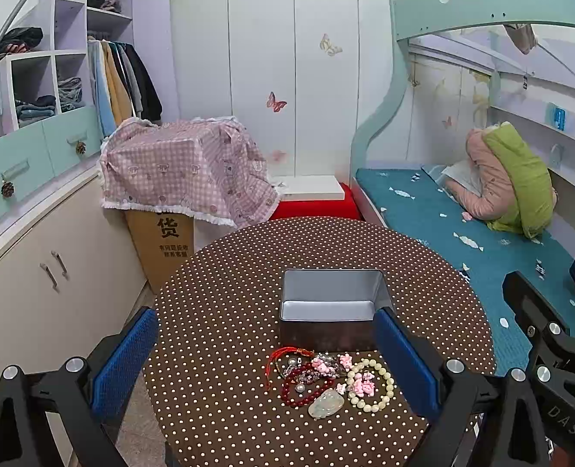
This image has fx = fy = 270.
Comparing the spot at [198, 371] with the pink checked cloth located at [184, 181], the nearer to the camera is the spot at [198, 371].
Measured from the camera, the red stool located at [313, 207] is 59.3 inches away.
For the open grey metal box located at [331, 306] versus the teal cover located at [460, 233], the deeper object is the teal cover.
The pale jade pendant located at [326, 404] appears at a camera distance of 10.1 inches.
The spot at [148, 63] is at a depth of 46.9 inches.
